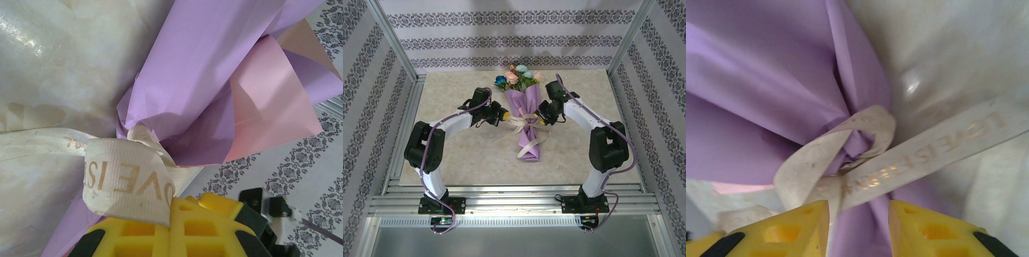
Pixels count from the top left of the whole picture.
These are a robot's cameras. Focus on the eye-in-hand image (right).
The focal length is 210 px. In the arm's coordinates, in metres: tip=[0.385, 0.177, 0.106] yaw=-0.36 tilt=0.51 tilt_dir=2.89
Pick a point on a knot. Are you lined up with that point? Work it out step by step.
Knot: at (857, 142)
Going straight down, the gripper lands at: (899, 150)
Offset right in the image: about -0.026 m
Offset up in the image: about 0.002 m
Image right, in the arm's axes = (cos(yaw), sin(yaw)) = (cos(-0.36), sin(-0.36)) = (0.936, -0.352)
Image up, in the arm's axes = (-sin(yaw), cos(yaw)) = (0.352, 0.936)
Move = offset right * image right + offset up * image up = -0.026 * (0.936, -0.352) + 0.002 * (0.352, 0.936) = (-0.024, 0.011) m
New position = tip + move = (0.385, 0.177) + (-0.024, 0.011) = (0.361, 0.188) m
Distance to move = sqrt((-0.024)^2 + 0.011^2) = 0.026 m
Lined up (within 0.02 m)? 0.026 >= 0.02, so no
